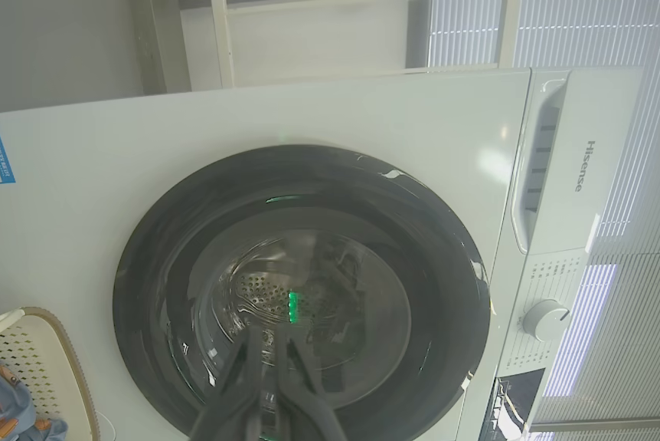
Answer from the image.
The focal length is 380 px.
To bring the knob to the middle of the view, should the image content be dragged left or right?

left

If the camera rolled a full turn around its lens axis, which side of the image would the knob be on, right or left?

right

